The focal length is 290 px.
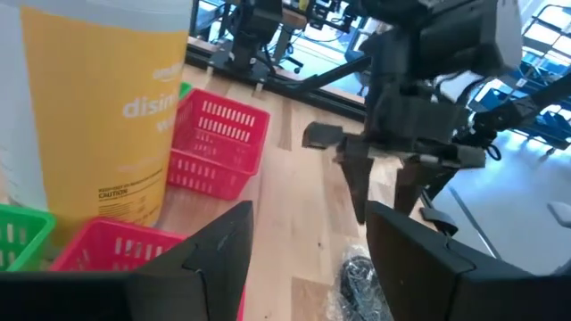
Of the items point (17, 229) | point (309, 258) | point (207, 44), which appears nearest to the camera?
point (17, 229)

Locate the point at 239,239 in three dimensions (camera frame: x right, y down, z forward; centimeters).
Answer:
(-1.3, 2.1, 8.1)

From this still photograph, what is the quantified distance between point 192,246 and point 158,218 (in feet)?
0.794

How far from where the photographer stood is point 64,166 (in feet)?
0.557

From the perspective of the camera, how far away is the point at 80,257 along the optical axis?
18.7 cm

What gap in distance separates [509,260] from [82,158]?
8.028 feet

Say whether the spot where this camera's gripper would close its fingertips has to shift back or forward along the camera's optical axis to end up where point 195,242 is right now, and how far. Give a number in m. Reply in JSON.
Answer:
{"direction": "back", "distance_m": 0.039}

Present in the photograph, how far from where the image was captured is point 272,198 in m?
0.364

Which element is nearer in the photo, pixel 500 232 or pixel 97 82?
pixel 97 82

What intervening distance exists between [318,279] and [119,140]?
0.220 m

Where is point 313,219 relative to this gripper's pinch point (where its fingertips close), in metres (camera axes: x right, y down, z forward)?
(0.022, 0.051, 0.248)

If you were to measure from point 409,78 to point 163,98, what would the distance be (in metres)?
0.230

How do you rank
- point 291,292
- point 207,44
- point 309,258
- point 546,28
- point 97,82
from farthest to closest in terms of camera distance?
point 546,28
point 207,44
point 309,258
point 291,292
point 97,82

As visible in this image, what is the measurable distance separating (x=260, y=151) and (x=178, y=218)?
0.114 metres

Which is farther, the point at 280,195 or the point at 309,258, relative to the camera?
the point at 280,195

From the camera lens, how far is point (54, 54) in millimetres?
133

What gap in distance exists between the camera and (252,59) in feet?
1.999

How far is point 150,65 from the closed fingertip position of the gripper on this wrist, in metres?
0.125

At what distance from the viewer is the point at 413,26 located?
11.28 inches

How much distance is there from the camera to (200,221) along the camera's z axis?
297 millimetres

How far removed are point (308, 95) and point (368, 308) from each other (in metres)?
0.469

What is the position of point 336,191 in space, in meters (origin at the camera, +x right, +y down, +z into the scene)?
(0.072, 0.041, 0.424)

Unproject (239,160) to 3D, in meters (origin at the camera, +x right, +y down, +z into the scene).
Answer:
(-0.066, -0.003, 0.398)

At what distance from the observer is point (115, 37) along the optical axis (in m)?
0.139

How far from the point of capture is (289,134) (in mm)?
512

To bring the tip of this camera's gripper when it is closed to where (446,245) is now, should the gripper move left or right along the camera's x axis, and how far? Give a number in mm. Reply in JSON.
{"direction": "right", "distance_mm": 29}
